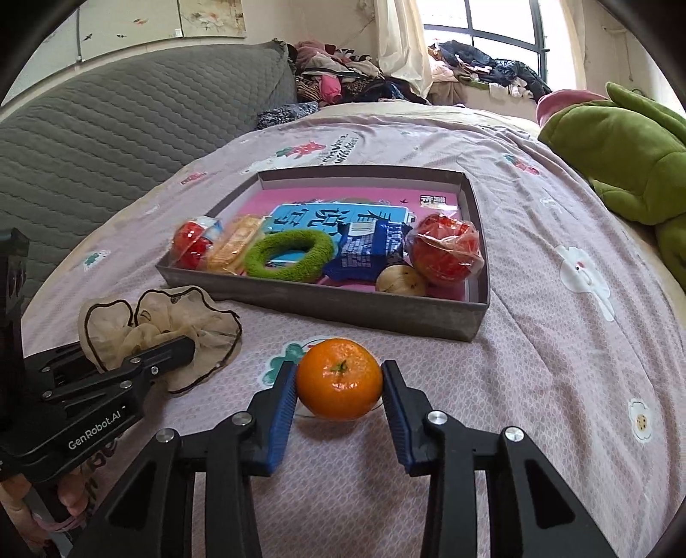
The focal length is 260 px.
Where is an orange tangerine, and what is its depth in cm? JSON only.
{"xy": [338, 378], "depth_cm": 10.1}
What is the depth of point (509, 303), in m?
0.169
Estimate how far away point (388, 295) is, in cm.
15.4
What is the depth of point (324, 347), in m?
0.112
